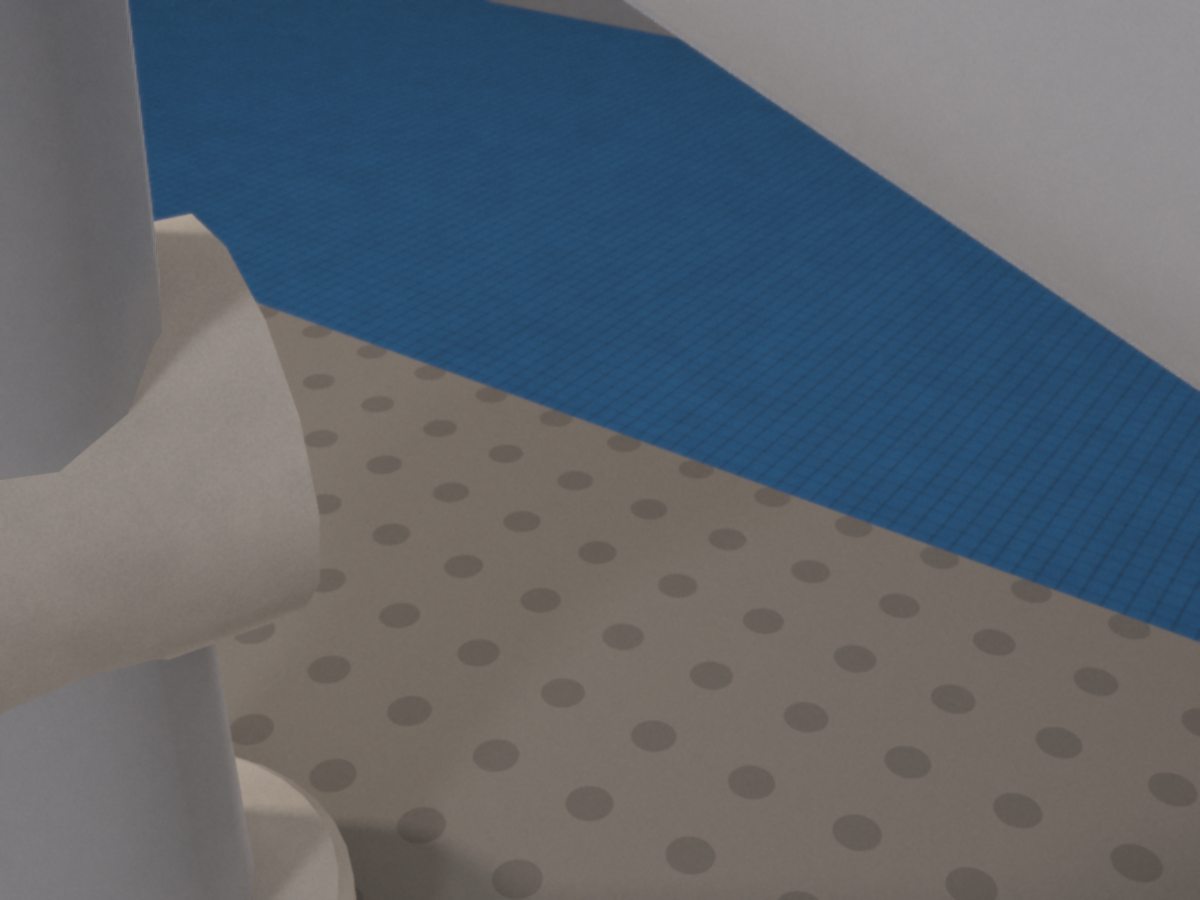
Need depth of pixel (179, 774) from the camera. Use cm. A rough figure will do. 35 cm
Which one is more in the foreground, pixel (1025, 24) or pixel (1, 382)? pixel (1025, 24)
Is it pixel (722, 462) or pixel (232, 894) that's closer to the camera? pixel (232, 894)
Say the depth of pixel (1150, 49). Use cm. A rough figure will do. 13 cm
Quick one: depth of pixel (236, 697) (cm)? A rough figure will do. 53 cm
